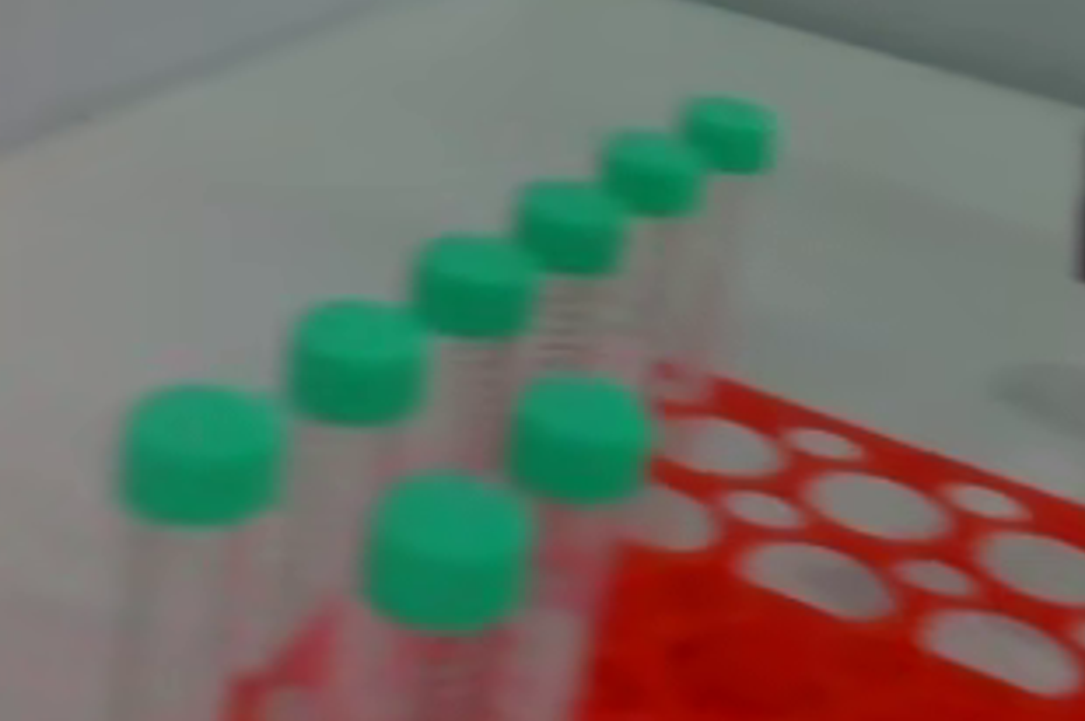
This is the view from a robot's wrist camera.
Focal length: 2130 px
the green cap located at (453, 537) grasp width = 20mm
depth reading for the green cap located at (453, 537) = 260mm
